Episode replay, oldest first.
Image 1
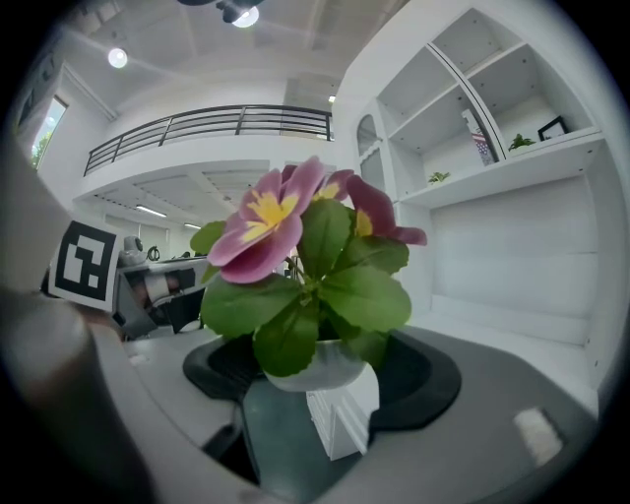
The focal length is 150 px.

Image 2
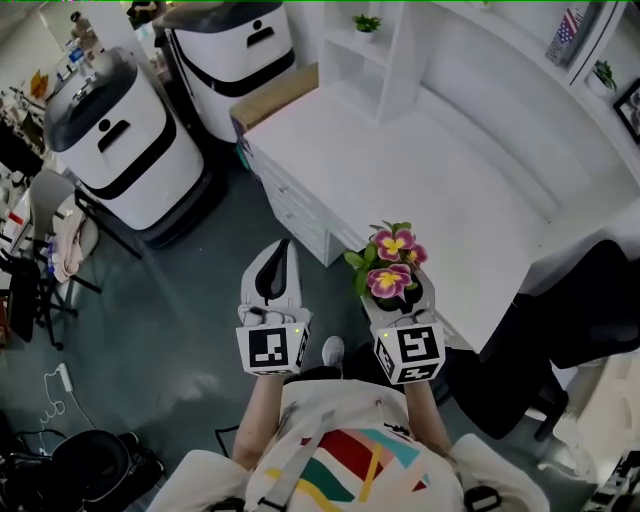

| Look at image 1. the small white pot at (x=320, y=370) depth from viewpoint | 5.4 cm |
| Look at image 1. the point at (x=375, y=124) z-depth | 59.7 cm |
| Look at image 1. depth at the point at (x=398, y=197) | 54.1 cm |
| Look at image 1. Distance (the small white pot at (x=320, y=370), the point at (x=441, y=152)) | 91.3 cm |
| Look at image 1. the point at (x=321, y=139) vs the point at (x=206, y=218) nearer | The point at (x=321, y=139) |
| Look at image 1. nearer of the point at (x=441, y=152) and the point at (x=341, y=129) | The point at (x=441, y=152) |
